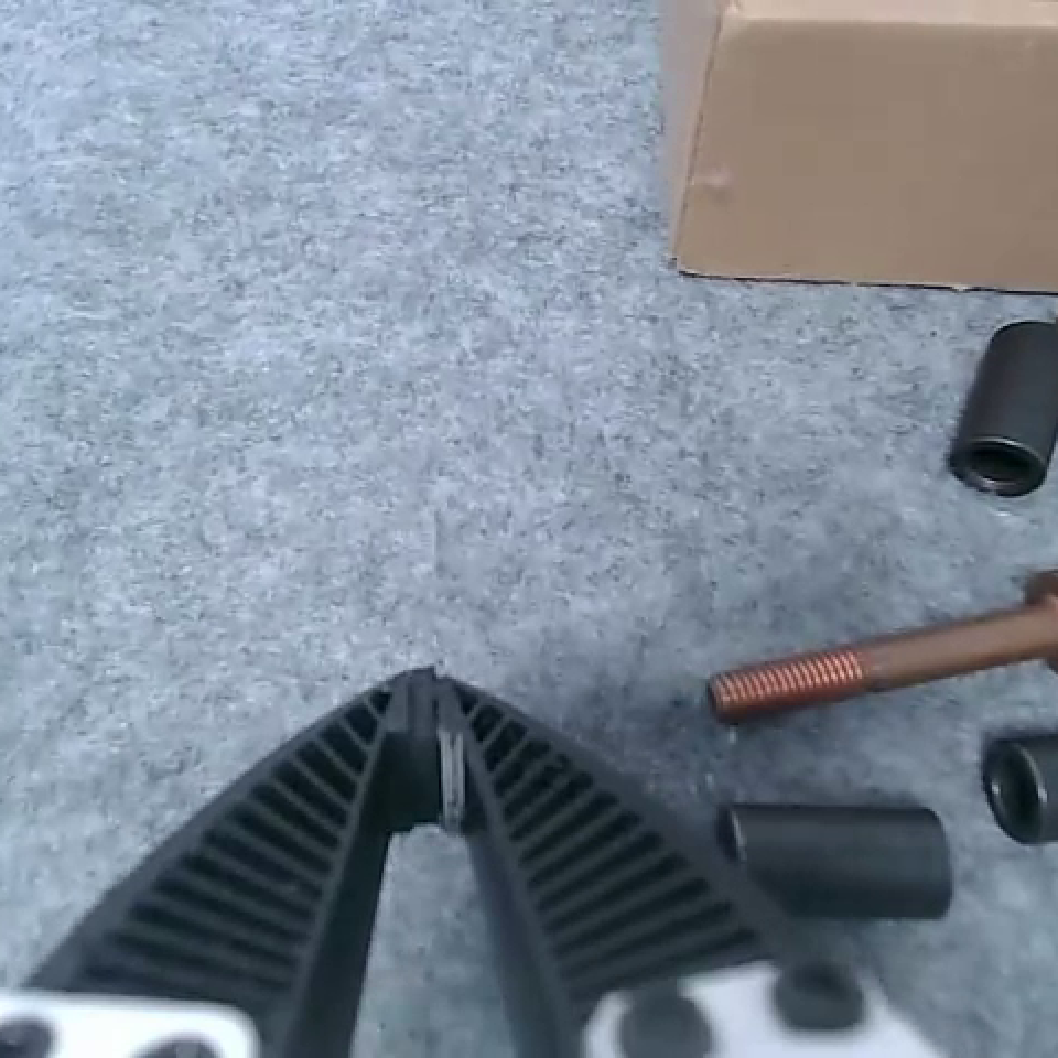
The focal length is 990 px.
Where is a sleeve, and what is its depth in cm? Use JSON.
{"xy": [836, 862], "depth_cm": 15.6}
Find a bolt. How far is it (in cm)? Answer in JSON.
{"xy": [920, 653], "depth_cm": 18.0}
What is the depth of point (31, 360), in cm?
22.8
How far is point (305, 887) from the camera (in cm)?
9.3
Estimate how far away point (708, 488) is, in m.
0.209
